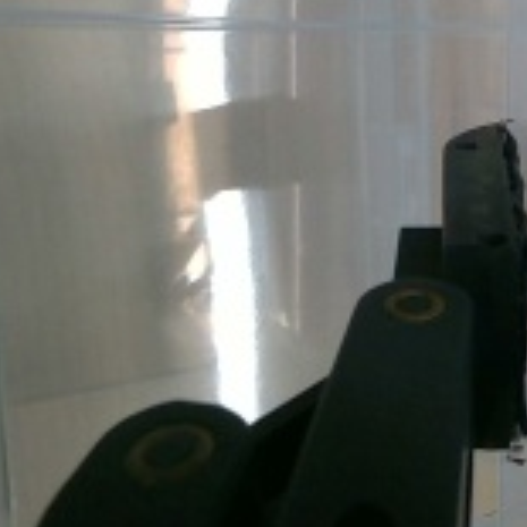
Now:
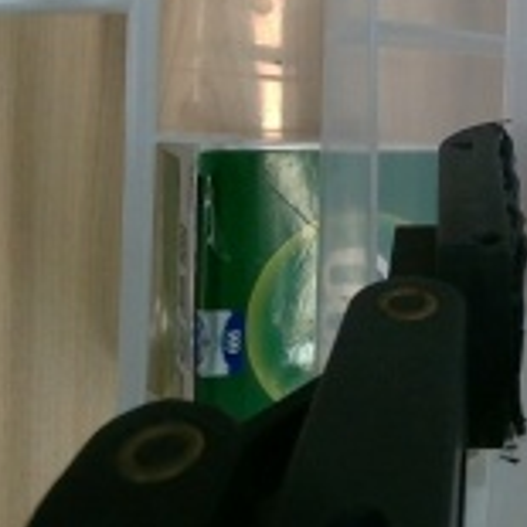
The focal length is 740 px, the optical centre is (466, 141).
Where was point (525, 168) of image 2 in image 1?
moved
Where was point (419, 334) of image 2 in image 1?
on the gripper
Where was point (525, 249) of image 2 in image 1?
on the gripper
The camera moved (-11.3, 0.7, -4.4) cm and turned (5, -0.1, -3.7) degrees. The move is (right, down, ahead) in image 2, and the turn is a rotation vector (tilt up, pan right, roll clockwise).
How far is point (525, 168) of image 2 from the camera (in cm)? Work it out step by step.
Same point in image 1: it moved, so can't triangulate
Depth ≈ 11.8 cm
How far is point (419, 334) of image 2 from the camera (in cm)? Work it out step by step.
Same point in image 1: it moves with the camera, so can't triangulate
Depth ≈ 6.9 cm
